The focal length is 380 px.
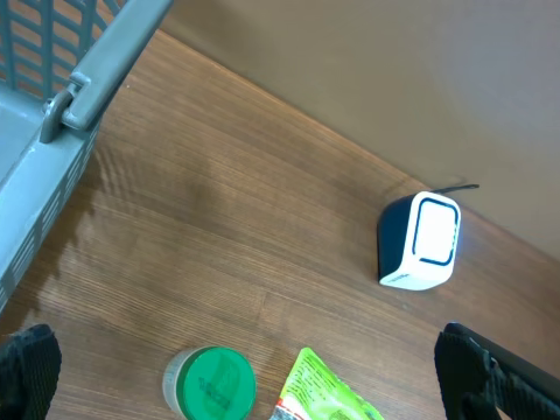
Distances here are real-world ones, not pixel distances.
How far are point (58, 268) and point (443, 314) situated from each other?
1.706ft

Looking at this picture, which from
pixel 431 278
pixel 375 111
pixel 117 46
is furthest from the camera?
pixel 375 111

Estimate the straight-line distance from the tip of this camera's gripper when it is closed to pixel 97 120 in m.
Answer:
0.111

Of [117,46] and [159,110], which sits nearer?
[117,46]

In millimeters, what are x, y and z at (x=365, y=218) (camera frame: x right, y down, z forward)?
(125, 13, 569)

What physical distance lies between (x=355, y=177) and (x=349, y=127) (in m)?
0.078

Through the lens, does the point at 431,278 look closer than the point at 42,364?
No

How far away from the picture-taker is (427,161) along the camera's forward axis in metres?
0.612

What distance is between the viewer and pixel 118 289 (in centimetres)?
37.9

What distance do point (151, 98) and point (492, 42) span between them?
39.6 centimetres

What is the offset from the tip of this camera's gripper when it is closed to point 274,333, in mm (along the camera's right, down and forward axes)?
(2, 110, 349)

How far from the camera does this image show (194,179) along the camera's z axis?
1.513ft

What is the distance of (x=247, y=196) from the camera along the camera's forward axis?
488mm

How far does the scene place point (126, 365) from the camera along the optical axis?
0.360 metres

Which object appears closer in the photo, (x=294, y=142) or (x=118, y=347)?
(x=118, y=347)

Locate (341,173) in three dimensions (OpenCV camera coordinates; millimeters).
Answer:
(90, -55, 577)

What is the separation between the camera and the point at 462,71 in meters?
0.460

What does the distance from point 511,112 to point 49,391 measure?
0.558 metres

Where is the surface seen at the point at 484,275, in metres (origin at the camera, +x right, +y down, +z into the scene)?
(0.335, 0.108, 0.647)

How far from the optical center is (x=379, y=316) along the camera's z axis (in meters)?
0.521

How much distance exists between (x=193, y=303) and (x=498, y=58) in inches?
17.05

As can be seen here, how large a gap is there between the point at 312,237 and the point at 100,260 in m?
0.265

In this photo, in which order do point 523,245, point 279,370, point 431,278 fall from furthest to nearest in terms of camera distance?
1. point 523,245
2. point 431,278
3. point 279,370

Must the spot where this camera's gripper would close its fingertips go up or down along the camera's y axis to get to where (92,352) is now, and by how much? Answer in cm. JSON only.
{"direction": "down", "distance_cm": 10.4}

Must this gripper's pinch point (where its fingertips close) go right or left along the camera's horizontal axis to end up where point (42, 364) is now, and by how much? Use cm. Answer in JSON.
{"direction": "left", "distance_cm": 4.7}

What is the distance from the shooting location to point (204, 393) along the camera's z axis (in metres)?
0.309

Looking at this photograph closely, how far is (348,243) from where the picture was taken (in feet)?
1.768
